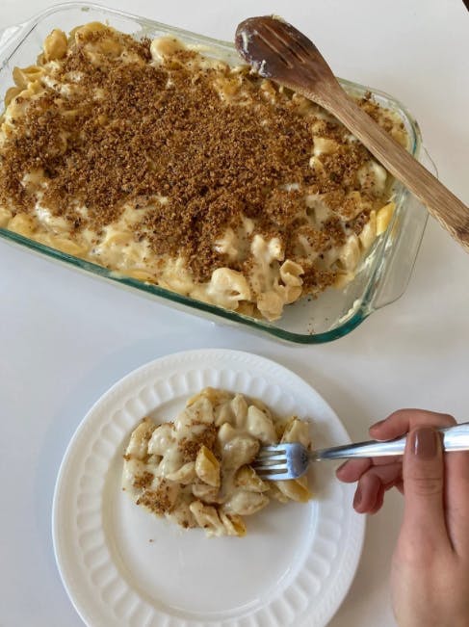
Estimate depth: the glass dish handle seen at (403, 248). approximately 71.0cm
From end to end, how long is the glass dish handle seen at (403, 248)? approximately 12.0cm
